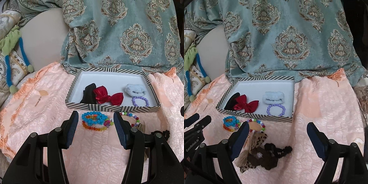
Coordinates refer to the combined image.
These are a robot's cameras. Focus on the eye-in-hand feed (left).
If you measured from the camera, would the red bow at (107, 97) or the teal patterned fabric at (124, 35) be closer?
I'd say the red bow.
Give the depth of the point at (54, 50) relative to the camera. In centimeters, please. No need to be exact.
The camera is 55 cm from the point at (54, 50).
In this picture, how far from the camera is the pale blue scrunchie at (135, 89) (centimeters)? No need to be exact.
29 cm.
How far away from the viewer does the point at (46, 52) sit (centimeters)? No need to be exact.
Its depth is about 56 cm.
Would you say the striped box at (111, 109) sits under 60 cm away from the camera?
Yep
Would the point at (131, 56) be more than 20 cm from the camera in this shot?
Yep
